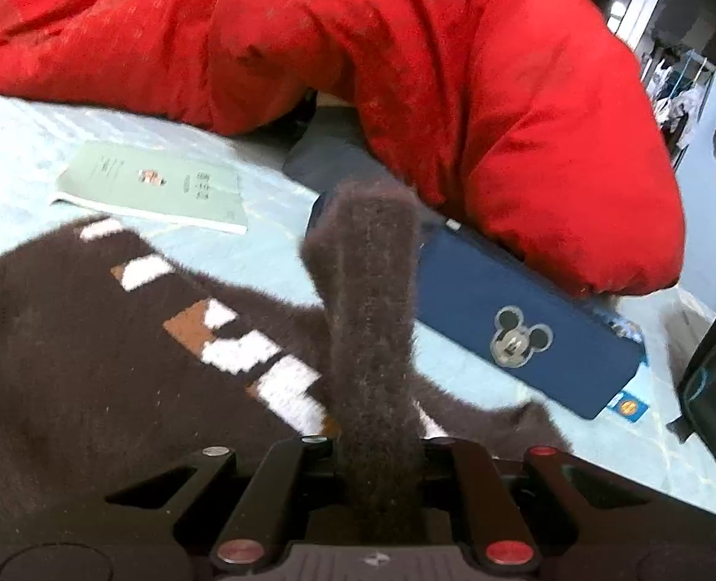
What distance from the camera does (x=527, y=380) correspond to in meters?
0.330

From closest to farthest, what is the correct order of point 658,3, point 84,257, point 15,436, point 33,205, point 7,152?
point 15,436 → point 84,257 → point 33,205 → point 7,152 → point 658,3

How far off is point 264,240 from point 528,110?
10.00 inches

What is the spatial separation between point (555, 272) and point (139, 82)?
52.8 cm

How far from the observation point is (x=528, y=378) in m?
0.330

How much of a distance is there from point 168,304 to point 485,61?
0.350 metres

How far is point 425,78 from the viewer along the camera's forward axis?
424 mm

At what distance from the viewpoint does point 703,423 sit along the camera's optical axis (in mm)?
364

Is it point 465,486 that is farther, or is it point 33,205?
point 33,205

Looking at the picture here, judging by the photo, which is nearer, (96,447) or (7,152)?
(96,447)

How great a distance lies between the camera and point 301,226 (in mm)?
432

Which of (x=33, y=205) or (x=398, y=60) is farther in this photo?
(x=398, y=60)

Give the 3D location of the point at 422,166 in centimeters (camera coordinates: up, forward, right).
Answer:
(14.2, 50.4, 7.2)

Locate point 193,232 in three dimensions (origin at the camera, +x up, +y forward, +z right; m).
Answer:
(0.047, 0.350, -0.133)

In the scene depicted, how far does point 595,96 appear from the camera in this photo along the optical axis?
1.100ft

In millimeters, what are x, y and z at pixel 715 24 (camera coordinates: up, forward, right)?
(1357, 1418, 1724)

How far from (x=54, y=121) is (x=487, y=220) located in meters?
0.514

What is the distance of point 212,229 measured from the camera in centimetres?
36.7

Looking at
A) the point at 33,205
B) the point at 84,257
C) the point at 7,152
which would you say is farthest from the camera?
the point at 7,152

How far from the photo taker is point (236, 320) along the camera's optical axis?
229 millimetres

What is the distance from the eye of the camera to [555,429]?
24.1cm

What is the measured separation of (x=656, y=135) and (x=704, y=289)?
133.1cm
